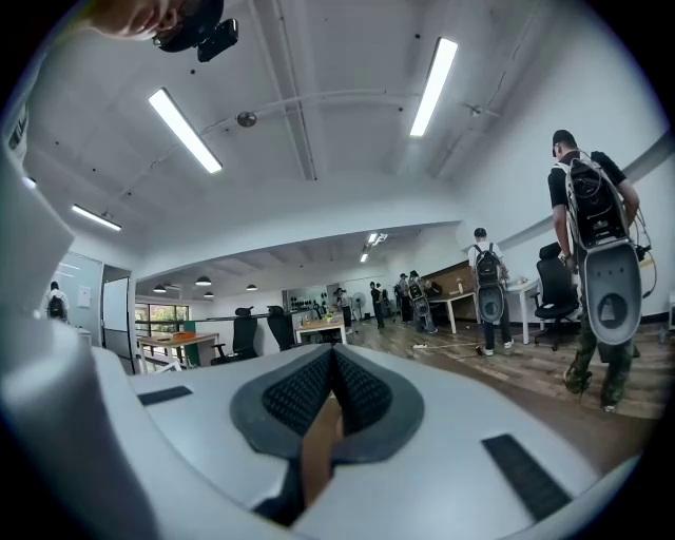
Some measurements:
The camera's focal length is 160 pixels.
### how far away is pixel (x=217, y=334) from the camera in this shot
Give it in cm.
220.5

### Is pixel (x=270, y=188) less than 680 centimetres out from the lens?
Yes

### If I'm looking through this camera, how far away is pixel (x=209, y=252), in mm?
2650

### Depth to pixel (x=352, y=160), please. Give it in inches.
103.4

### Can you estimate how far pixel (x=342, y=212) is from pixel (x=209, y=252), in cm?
267.7

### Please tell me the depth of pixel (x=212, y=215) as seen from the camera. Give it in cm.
280.6

